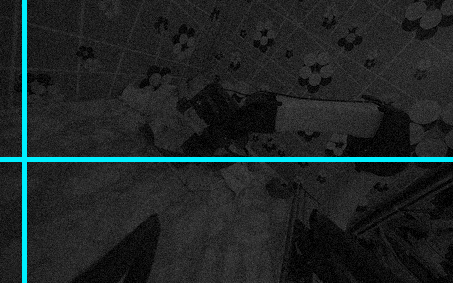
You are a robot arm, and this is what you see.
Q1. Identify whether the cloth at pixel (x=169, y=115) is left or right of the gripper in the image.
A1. left

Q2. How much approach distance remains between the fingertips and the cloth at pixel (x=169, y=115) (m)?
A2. 0.382

